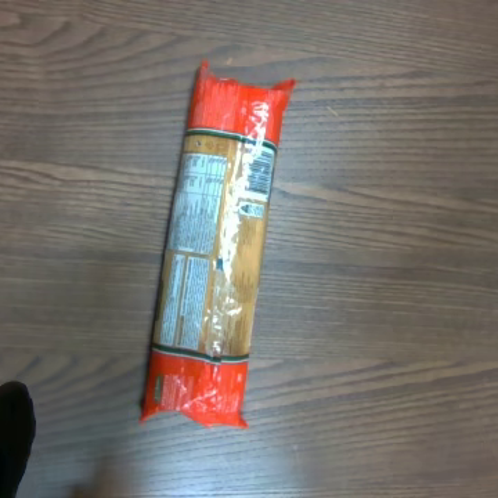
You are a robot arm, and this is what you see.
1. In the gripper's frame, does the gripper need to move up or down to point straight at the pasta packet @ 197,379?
Down.
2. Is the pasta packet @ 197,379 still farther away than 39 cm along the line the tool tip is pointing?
No.
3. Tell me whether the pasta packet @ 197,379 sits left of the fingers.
Yes.
